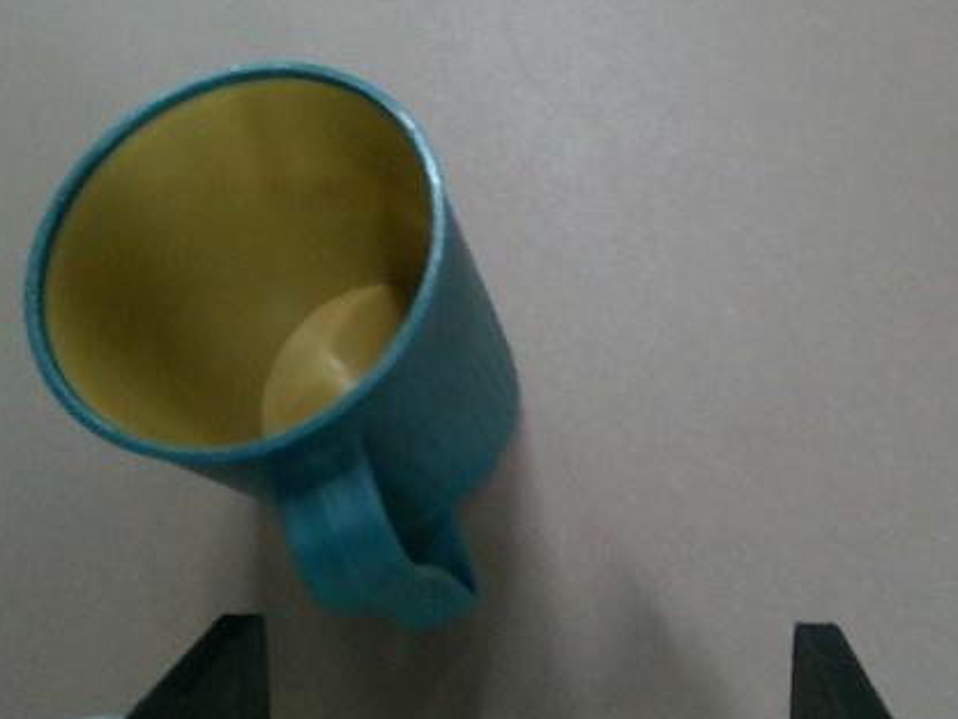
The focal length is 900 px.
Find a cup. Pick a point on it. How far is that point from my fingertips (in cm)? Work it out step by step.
Where the fingertips would meet: at (531, 670), depth ≈ 16.4 cm
Cup: at (261, 312), depth ≈ 24.0 cm
Forward = object depth - fingertip depth = 24.0 - 16.4 = 7.6 cm
Right of the fingertips ≈ -7.7 cm
Down from the fingertips ≈ -6.8 cm
Distance = √(forward² + right² + down²) = √(7.6² + (-7.7)² + (-6.8)²) = 12.8 cm
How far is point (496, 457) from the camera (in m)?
0.24
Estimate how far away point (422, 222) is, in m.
0.23
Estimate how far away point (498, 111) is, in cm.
28.6
